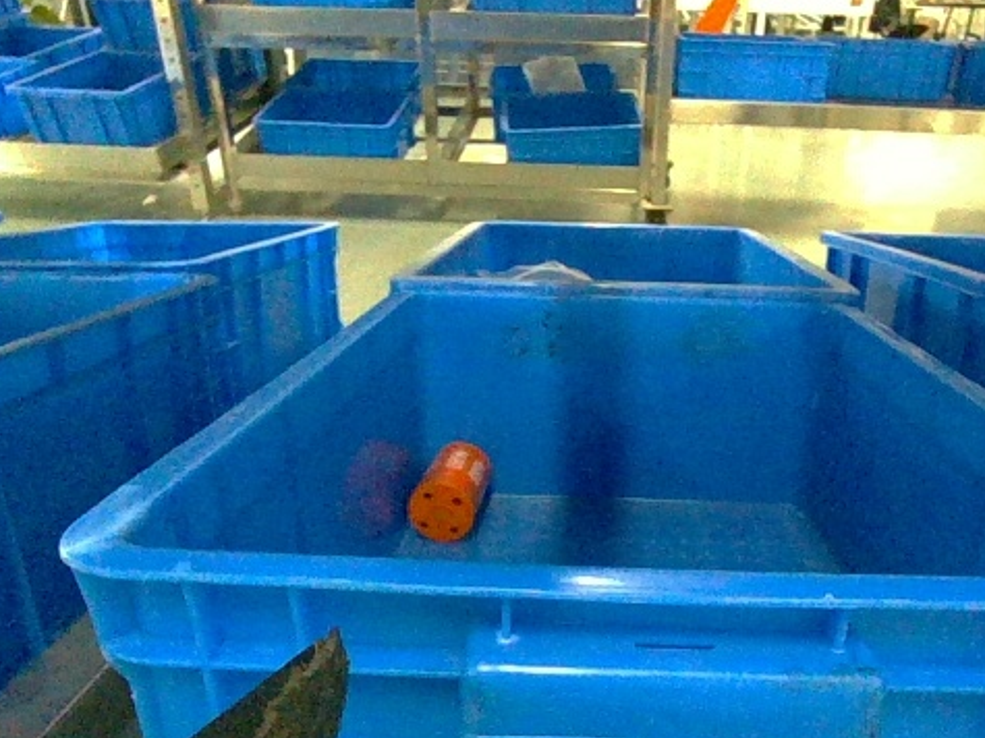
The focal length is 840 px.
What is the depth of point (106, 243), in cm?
102.8
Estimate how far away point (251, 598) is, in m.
0.208
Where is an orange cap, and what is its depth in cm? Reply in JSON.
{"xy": [453, 492], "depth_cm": 55.0}
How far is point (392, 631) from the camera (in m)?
0.209
